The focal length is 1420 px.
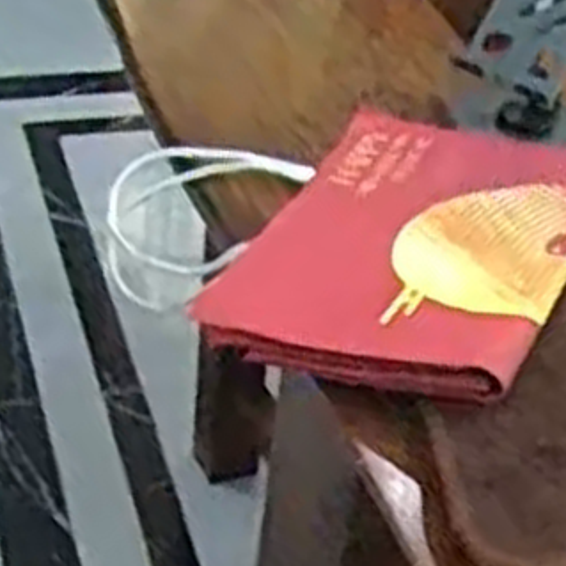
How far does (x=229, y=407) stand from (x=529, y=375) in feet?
3.181

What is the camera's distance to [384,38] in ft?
2.828

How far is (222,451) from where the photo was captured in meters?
1.551

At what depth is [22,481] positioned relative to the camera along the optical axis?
151.4 centimetres

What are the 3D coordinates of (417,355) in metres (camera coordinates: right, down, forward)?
(0.056, 0.030, 0.590)

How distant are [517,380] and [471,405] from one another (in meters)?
0.022

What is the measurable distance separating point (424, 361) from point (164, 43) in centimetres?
39.1

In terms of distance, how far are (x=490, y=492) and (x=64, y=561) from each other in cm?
94.4

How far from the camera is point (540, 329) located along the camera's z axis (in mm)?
611

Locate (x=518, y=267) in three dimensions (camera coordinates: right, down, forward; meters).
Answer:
(0.108, -0.007, 0.654)

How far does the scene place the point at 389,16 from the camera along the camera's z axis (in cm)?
86.8

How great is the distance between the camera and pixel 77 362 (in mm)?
2083

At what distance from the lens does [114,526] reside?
149.7 cm

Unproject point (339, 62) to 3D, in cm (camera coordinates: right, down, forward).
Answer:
(3.4, -13.1, 84.9)

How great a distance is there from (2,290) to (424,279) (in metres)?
1.111

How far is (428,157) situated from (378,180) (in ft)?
0.101

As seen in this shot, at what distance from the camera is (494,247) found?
2.192ft

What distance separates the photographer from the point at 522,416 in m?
0.571
